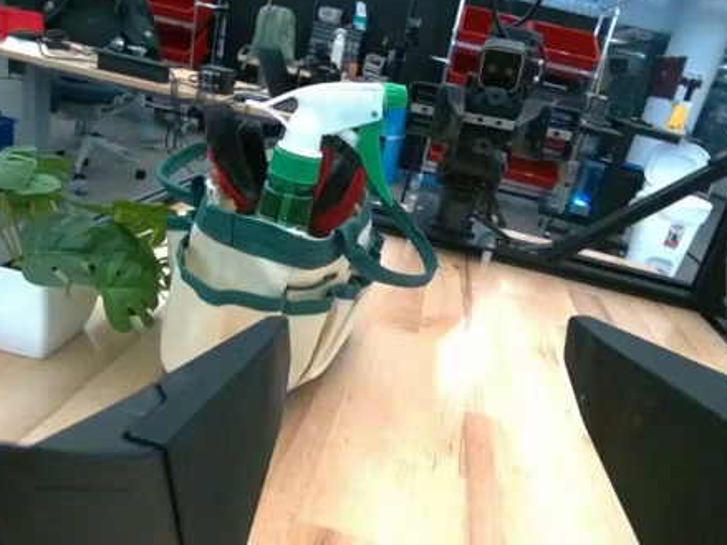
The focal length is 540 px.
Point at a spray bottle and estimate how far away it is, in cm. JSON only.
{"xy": [340, 106], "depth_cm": 31.6}
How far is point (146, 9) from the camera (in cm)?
326.2
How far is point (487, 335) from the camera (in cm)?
54.4
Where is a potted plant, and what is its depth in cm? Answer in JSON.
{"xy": [60, 255], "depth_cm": 31.2}
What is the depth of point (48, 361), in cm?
36.5
